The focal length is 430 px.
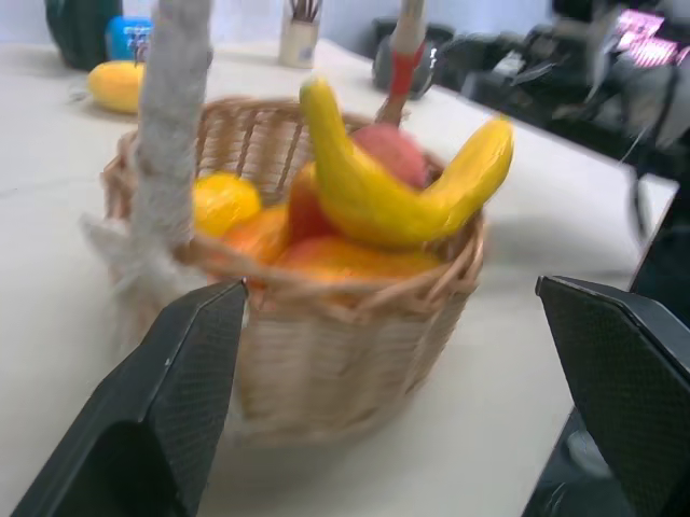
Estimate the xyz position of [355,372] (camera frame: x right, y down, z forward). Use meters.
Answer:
(0.005, 0.046, 0.179)

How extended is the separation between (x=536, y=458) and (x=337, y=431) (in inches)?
4.64

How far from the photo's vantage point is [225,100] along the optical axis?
25.8 cm

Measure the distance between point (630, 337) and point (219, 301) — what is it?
73 mm

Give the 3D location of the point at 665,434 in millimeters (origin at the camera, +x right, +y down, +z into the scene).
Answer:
(47, 25, 62)

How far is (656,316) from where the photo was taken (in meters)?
0.07

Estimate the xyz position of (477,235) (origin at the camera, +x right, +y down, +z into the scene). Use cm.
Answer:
(6.2, -1.3, 19.8)

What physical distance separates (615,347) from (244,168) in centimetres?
26.5

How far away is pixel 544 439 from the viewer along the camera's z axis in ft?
0.81

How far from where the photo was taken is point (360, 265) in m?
0.19

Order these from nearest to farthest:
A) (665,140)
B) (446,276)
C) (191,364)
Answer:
(191,364) → (446,276) → (665,140)

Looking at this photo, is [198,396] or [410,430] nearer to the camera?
[198,396]

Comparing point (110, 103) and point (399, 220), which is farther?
point (110, 103)

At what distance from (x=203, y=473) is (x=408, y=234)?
0.464 feet

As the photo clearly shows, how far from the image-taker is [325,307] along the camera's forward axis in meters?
0.15

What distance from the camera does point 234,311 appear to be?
0.09m

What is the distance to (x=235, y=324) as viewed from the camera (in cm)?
9.4

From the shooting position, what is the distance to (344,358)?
0.560ft

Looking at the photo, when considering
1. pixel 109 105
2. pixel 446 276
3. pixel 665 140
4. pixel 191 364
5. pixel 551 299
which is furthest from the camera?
pixel 109 105

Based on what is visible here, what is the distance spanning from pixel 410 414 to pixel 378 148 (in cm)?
15.1

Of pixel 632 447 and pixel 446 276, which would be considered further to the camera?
pixel 446 276

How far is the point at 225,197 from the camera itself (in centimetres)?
25.1

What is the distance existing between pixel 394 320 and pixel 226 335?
0.09 metres
